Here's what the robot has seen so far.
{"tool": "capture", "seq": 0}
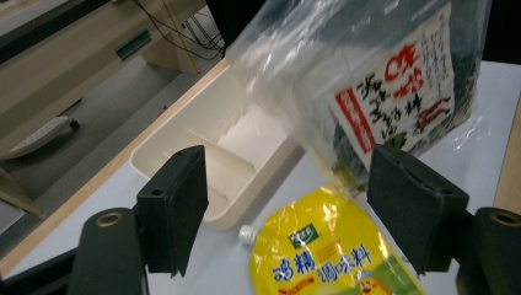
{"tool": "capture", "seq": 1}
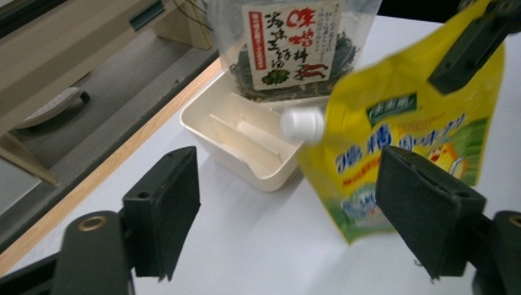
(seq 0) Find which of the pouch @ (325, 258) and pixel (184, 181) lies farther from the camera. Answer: pouch @ (325, 258)
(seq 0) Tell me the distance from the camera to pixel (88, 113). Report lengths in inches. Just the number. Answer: 69.4
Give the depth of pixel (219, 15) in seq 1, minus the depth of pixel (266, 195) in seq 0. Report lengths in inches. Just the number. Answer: -3.6
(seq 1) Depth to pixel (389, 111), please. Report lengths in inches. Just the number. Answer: 6.9
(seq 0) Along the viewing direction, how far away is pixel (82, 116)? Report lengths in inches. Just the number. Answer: 69.1
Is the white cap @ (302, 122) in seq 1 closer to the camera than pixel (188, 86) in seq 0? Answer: yes
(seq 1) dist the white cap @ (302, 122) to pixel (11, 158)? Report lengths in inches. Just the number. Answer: 57.0
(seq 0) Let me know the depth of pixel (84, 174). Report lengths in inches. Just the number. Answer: 55.0
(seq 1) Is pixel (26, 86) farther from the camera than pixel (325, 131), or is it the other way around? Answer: pixel (26, 86)
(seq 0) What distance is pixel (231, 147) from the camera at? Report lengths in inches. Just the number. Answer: 16.8
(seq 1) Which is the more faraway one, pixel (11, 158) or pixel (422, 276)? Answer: pixel (11, 158)
